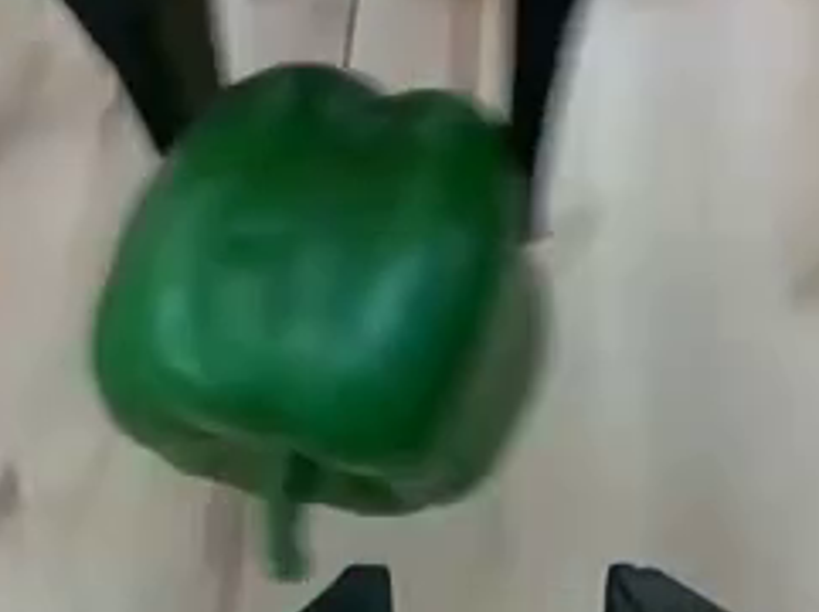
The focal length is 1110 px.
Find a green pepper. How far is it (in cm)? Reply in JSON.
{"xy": [317, 311], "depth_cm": 16.9}
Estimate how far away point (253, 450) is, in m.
0.18
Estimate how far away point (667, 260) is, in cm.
31.2
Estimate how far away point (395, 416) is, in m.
0.17
